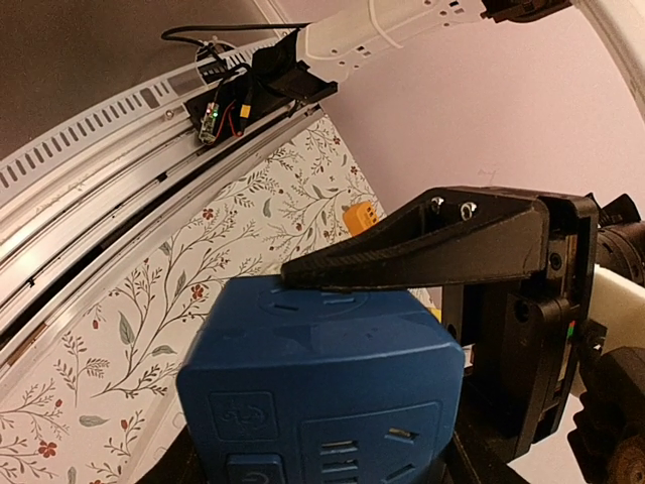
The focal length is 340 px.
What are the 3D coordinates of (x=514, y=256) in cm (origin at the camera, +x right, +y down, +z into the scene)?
(5.5, 0.5, 9.0)

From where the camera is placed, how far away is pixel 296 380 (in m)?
0.062

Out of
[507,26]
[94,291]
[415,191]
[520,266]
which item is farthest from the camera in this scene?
[415,191]

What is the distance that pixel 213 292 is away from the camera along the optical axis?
14.83 inches

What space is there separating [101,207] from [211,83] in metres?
0.228

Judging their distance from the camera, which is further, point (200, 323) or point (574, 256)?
point (200, 323)

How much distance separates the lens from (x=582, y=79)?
0.383 meters

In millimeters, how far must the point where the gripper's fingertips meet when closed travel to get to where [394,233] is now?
67

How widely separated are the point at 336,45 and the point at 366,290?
0.984ft

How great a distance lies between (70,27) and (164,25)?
5.28 inches

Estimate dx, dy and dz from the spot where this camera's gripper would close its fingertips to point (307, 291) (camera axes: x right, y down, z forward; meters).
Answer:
(-0.006, -0.038, 0.003)

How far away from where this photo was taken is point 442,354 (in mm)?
64

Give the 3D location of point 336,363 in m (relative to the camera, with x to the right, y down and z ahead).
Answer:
(0.002, 0.023, 0.063)

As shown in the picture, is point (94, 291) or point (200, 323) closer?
point (94, 291)

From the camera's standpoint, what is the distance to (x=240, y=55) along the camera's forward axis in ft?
1.526

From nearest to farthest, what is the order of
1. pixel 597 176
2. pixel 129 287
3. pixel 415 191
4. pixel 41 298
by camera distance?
1. pixel 41 298
2. pixel 129 287
3. pixel 597 176
4. pixel 415 191

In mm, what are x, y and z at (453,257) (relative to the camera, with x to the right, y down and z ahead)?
(36, 5, 91)

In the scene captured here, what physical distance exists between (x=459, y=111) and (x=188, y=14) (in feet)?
1.503

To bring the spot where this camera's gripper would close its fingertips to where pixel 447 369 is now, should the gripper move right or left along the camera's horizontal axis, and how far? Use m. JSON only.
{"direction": "right", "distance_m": 0.025}

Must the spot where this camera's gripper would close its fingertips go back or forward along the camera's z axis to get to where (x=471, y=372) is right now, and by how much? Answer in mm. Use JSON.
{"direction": "forward", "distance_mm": 34}

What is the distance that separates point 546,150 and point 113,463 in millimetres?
732

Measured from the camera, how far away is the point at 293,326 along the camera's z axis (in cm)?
7.6

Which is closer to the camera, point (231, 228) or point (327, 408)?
point (327, 408)

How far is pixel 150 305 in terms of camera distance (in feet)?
1.046

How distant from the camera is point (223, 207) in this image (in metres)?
0.407

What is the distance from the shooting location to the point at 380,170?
676 mm

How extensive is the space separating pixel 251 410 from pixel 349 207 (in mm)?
537
